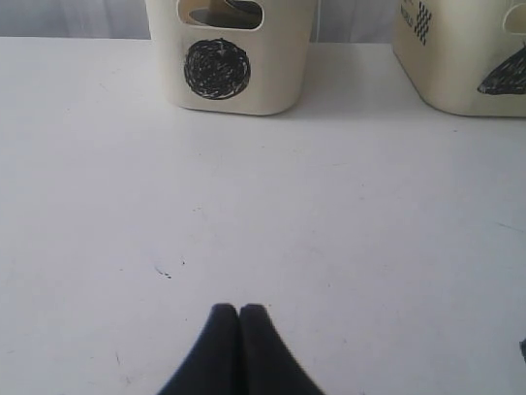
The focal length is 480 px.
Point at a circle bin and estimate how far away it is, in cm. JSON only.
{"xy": [232, 55], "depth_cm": 45.2}
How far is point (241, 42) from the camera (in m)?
0.442
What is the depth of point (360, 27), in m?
0.690
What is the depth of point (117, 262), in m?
0.335
